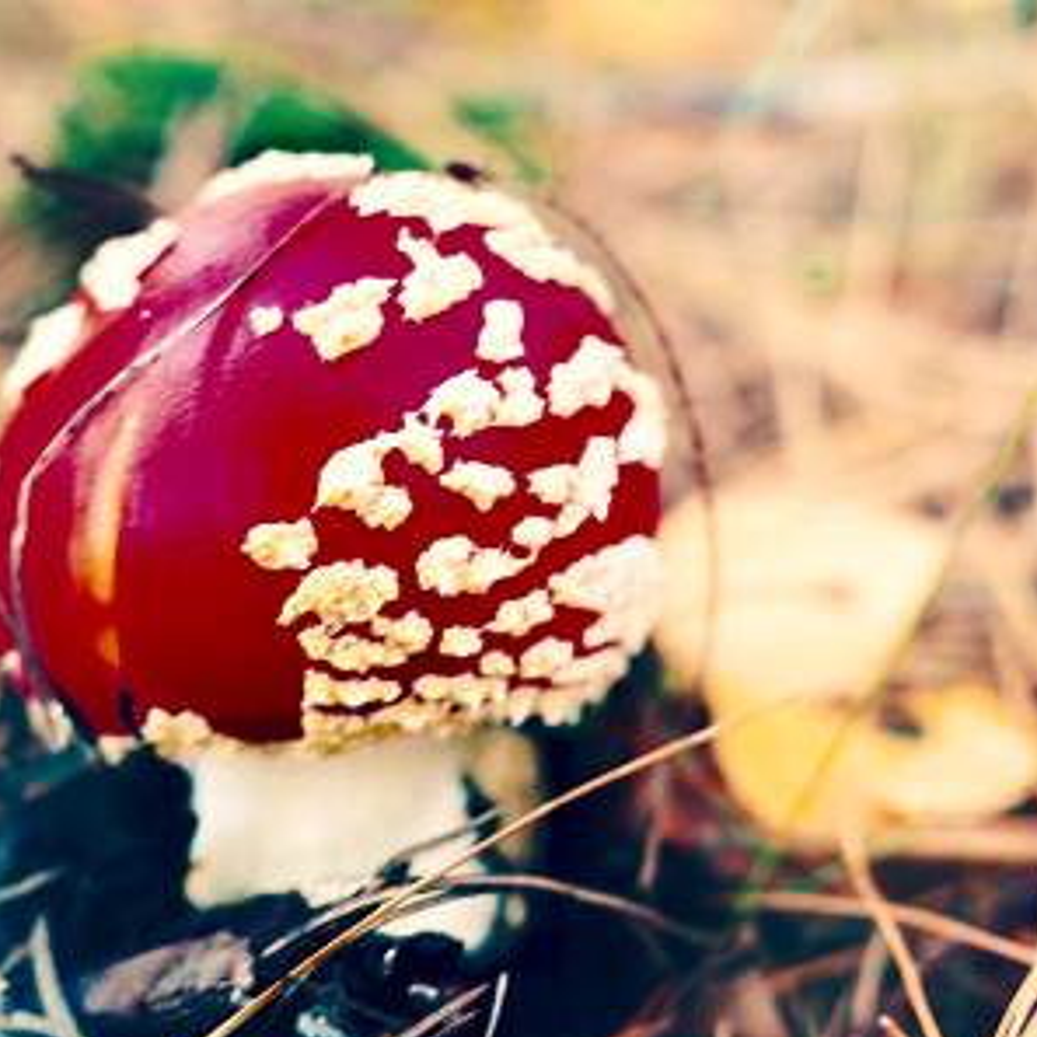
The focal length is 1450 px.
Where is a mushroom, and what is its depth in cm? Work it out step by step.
Pixel: (322, 504)
Opposite edges: (197, 895), (483, 190)
Size in pixels = √((483 - 197)² + (895 - 190)²) = 761 px
Real size ≈ 5.7 cm
Depth = focal length · real size / size in pixels = 1450 · 5.7 / 761 = 10.9 cm
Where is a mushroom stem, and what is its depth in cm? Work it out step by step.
Pixel: (333, 822)
Opposite edges: (200, 822), (466, 822)
Size in pixels = 466 - 200 = 266 px
Real size ≈ 2.3 cm
Depth = focal length · real size / size in pixels = 1450 · 2.3 / 266 = 12.5 cm
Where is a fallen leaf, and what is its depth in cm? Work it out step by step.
Pixel: (825, 665)
Opposite edges: (689, 501), (958, 818)
Size in pixels = √((958 - 689)² + (818 - 501)²) = 416 px
Real size ≈ 4.3 cm
Depth = focal length · real size / size in pixels = 1450 · 4.3 / 416 = 15.0 cm
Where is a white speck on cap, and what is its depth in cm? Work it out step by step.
Pixel: (284, 172)
Opposite edges: (200, 190), (371, 158)
Size in pixels = √((371 - 200)² + (190 - 158)²) = 174 px
Real size ≈ 1.5 cm
Depth = focal length · real size / size in pixels = 1450 · 1.5 / 174 = 12.5 cm
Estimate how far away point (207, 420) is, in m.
0.106
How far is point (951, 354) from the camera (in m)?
0.198
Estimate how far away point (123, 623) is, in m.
0.108
